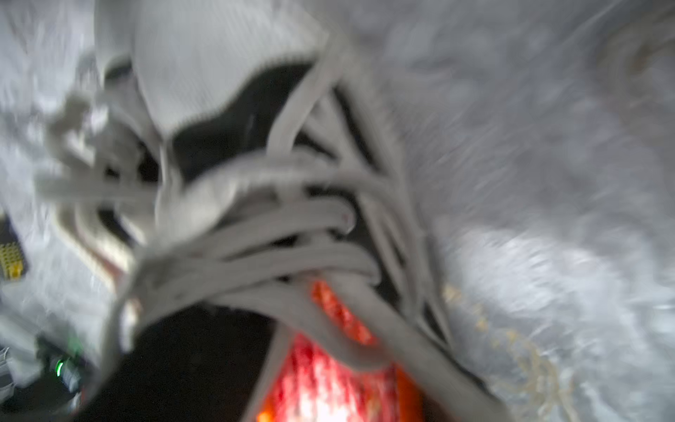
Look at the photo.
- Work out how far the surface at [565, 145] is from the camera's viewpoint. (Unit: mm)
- 109 mm.
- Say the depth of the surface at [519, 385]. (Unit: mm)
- 141 mm.
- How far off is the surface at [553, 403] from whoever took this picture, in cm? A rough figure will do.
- 14 cm.
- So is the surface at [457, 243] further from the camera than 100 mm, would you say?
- Yes.
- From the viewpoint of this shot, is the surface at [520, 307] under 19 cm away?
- Yes.
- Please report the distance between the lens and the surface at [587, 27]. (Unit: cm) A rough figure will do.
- 10 cm.
